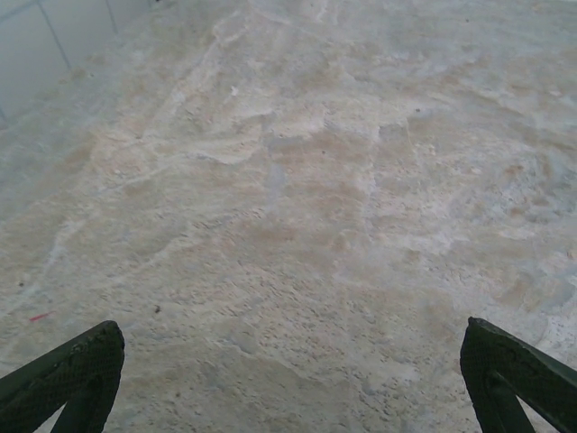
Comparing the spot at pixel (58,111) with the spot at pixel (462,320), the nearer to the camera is the spot at pixel (462,320).
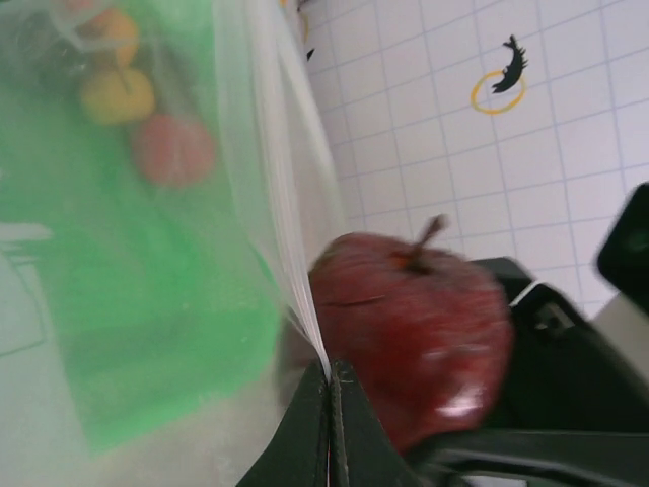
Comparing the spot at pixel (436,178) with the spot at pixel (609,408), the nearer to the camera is the spot at pixel (609,408).
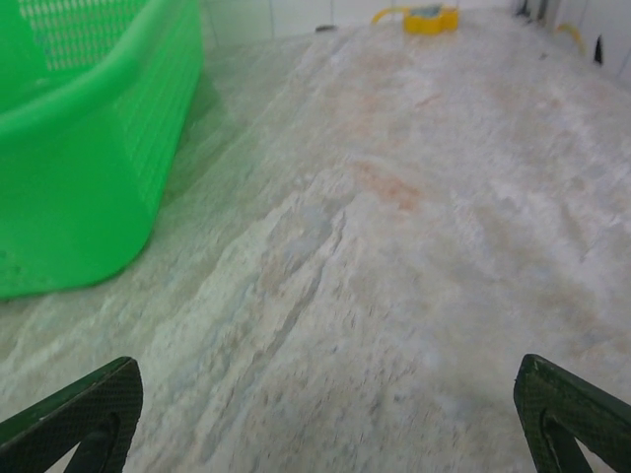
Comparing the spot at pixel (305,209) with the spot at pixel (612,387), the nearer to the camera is the spot at pixel (612,387).
